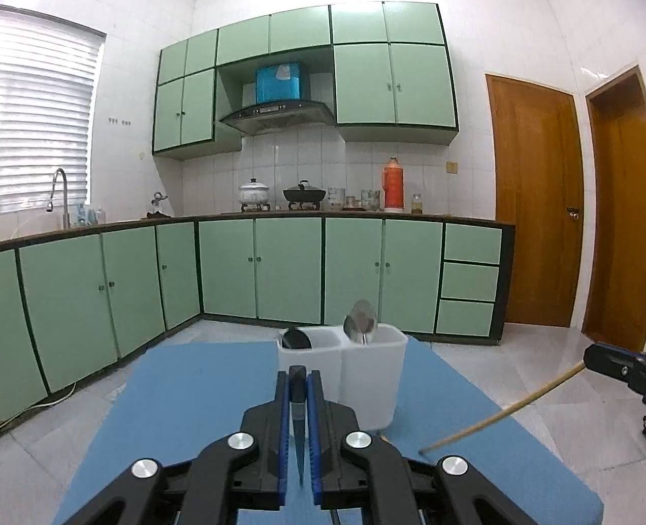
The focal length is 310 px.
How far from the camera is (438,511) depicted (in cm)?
5.4

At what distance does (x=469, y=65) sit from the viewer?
6.570 feet

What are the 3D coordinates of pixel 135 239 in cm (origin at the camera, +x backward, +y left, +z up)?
(-154.5, 105.8, 15.8)

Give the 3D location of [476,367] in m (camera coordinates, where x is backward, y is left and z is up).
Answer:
(-1.524, -0.872, -0.559)

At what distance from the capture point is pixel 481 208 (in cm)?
218.2

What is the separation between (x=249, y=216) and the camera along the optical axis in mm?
2038

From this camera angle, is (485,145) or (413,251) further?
(485,145)

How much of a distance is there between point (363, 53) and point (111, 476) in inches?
92.51

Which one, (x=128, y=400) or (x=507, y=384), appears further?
(x=507, y=384)

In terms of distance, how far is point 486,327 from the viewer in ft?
5.836

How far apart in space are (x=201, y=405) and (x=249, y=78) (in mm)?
2663

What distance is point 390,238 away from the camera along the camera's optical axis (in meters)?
1.848

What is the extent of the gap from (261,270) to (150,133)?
1588 mm

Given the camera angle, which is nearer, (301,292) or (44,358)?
(44,358)

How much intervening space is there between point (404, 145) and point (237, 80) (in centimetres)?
151.9

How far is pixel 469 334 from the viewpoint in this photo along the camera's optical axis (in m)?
1.814

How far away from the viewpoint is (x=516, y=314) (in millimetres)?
2229
